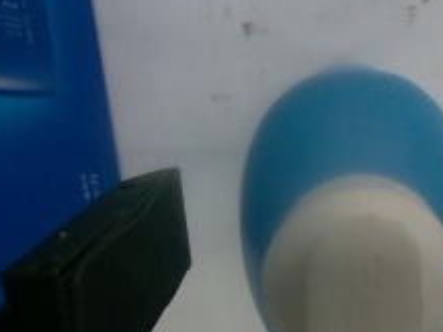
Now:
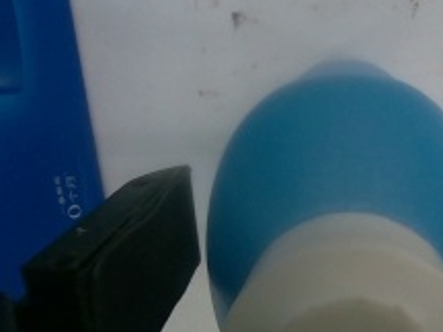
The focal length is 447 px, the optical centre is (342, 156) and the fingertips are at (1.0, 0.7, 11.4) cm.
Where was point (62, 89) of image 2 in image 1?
[87, 93]
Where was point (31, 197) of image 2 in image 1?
[61, 192]
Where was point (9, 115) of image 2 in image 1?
[41, 116]
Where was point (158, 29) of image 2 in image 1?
[175, 39]
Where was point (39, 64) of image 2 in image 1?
[68, 70]
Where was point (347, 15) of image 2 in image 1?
[349, 25]
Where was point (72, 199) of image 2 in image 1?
[95, 196]
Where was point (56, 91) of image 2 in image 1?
[82, 95]
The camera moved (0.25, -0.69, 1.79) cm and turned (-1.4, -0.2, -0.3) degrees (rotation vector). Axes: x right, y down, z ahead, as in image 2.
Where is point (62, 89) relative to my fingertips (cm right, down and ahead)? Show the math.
In image 1: (87, 93)
Lens distortion: small
Corrected for the turn = (87, 93) rotated by (1.4, 0.2, 0.3) degrees = (88, 81)
Disparity in x = 88 − 62 = 26 px
Pixels from centre = 88 − 342 = -254 px
Depth = (focal length × move right − pixels from centre × move ahead) / disparity = (447 × 0.25 − (-254) × 1.79) / 26 = (111.75 − (-454.66)) / 26 = 566.41 / 26 = 21.8 cm
Right of the camera = (x − centre x) × depth / focal length = (62 − 342) × 21.8 / 447 = -13.7 cm
Down from the camera = (y − centre y) × depth / focal length = (89 − 156) × 21.8 / 447 = -3.3 cm
Offset = (right, down, depth) − fingertips = (-13.7, -3.3, 21.8) − (1.0, 0.7, 11.4) = (-14.7, -4.0, 10.4) cm
Is that point where the fingertips would close? no
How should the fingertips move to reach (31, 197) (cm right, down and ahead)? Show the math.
In image 1: (61, 192)
Lens distortion: small
Corrected for the turn = (61, 192) rotated by (1.4, 0.2, 0.3) degrees = (63, 179)
Disparity in x = 63 − 31 = 32 px
Pixels from centre = 63 − 342 = -279 px
Depth = (focal length × move right − pixels from centre × move ahead) / disparity = (447 × 0.25 − (-279) × 1.79) / 32 = (111.75 − (-499.41)) / 32 = 611.16 / 32 = 19.1 cm
Right of the camera = (x − centre x) × depth / focal length = (31 − 342) × 19.1 / 447 = -13.3 cm
Down from the camera = (y − centre y) × depth / focal length = (197 − 156) × 19.1 / 447 = 1.8 cm
Offset = (right, down, depth) − fingertips = (-13.3, 1.8, 19.1) − (1.0, 0.7, 11.4) = (-14.3, 1.1, 7.7) cm
Is that point where the fingertips would close? no
